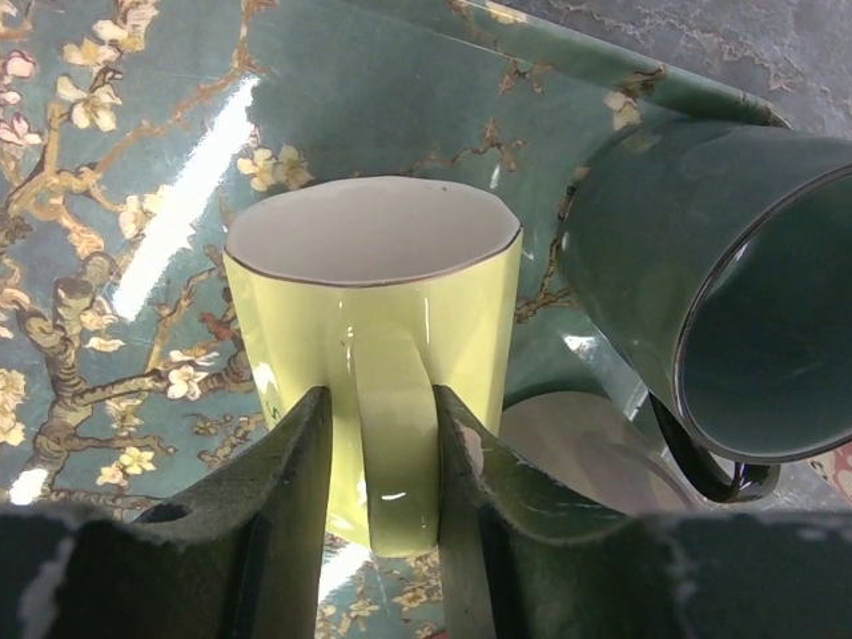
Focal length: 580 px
lateral gap from the fingertips to the flowered tray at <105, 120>: Left 8.8 cm
the dark green mug at <720, 246> approach-axis distance ahead of gripper: 1.9 cm
required lateral move for the dark green mug at <720, 246>: Right
jaw tip to the cream mug at <372, 260> distance: 3.4 cm
